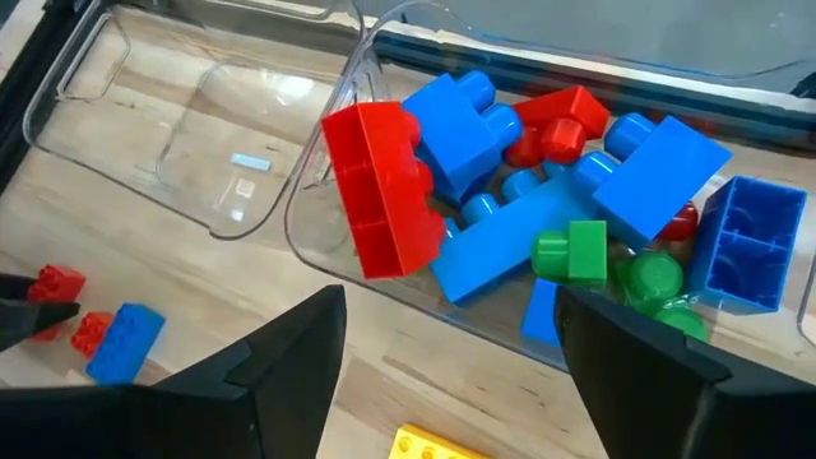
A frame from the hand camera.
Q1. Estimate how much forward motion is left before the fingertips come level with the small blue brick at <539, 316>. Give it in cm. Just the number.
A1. 9.4

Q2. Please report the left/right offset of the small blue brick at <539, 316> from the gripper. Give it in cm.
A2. 5.5 to the right

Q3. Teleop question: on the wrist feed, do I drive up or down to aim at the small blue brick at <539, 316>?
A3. down

